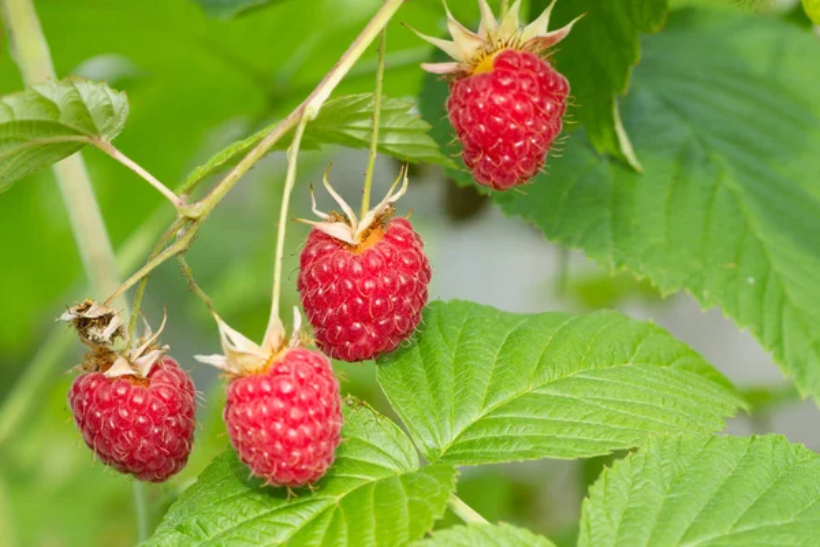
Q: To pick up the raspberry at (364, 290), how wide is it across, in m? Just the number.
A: 0.021
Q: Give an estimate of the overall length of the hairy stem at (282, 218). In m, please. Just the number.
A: 0.028
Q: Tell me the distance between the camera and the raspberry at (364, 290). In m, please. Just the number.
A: 0.223
